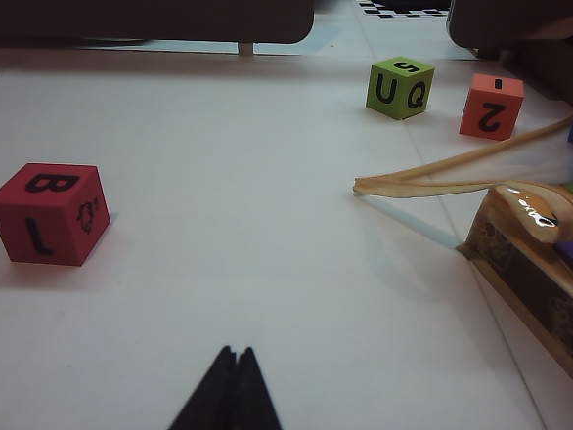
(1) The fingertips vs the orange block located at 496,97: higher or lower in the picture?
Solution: In the picture, the fingertips appear lower than the orange block located at 496,97.
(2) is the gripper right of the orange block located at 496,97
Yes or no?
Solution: no
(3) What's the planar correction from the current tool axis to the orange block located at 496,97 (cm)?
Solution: Shift 22.0 centimetres to the right and 7.2 centimetres down.
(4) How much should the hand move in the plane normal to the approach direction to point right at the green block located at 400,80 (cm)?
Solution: Aligning the claw with the green block located at 400,80 in the end effector's frame takes 13.0 centimetres to the right and 6.7 centimetres down.
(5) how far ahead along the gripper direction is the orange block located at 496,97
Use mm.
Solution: 382 millimetres more.
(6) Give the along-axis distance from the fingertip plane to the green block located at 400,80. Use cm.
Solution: It's 42.1 centimetres.
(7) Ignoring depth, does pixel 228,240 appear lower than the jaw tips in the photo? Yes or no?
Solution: No.
